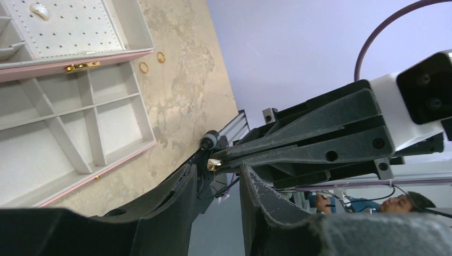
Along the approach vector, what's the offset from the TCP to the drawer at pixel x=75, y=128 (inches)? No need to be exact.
5
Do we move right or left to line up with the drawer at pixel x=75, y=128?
left
